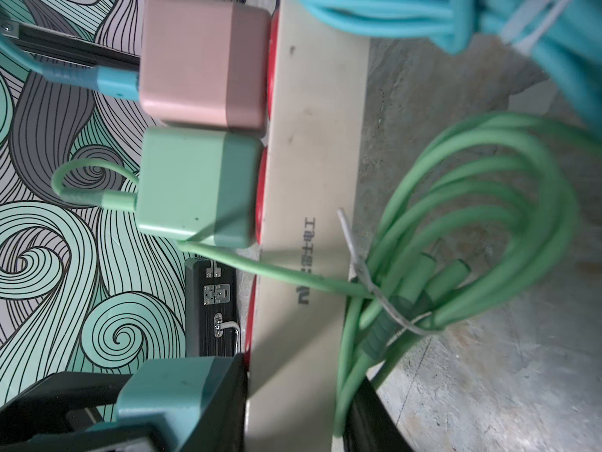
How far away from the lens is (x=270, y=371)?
0.074 metres

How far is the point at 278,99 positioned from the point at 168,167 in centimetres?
4.3

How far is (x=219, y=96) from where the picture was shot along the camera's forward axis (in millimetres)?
79

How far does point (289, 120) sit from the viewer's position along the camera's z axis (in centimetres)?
7.4

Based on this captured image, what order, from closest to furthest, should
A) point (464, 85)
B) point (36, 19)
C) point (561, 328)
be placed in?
point (561, 328), point (464, 85), point (36, 19)

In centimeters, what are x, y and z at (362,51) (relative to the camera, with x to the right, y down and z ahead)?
(1.7, -4.6, 7.2)

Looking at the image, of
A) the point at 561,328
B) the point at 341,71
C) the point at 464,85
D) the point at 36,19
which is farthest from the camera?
the point at 36,19

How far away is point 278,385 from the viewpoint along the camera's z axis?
0.245ft

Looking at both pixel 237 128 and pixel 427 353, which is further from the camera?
pixel 427 353

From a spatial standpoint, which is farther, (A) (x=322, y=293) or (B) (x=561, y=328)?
(B) (x=561, y=328)

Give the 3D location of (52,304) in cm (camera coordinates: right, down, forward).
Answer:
(-46.7, 13.8, 45.8)

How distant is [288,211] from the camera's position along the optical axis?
0.075 m

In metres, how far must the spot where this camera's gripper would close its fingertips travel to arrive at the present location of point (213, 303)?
0.352

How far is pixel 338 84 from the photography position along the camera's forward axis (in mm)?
73

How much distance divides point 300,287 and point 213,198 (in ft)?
0.130

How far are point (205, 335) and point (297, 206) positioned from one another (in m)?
0.396

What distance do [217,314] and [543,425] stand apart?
390 mm

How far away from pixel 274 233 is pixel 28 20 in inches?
28.54

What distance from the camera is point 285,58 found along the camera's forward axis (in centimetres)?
7.2

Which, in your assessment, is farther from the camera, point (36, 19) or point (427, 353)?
point (36, 19)

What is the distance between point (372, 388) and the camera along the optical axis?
0.250 feet

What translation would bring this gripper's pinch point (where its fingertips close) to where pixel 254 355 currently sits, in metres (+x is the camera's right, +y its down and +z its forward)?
(-0.011, -0.014, -0.021)

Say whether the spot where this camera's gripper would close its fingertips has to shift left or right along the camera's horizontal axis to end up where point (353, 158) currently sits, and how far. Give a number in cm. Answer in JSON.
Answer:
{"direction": "right", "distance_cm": 1.8}

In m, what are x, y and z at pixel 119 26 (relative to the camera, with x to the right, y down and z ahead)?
(-0.357, -0.365, 0.479)

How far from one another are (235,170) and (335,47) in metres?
0.045

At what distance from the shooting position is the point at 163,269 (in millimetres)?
561

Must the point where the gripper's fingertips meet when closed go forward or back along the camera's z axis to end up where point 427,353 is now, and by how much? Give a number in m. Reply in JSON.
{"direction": "forward", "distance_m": 0.044}
